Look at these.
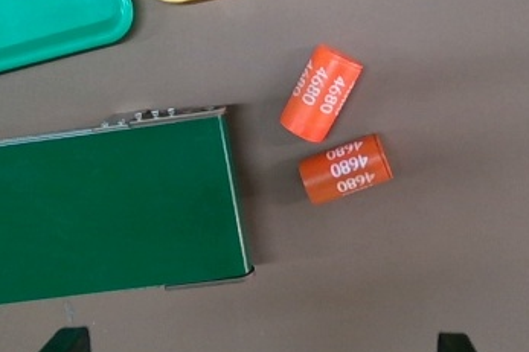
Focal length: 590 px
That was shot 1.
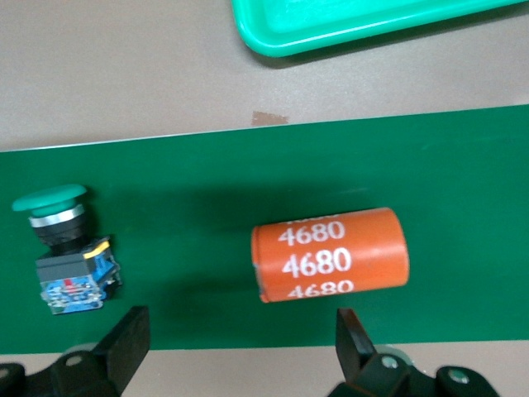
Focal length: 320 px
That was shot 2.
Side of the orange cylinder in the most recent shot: right.
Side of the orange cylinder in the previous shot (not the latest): right.
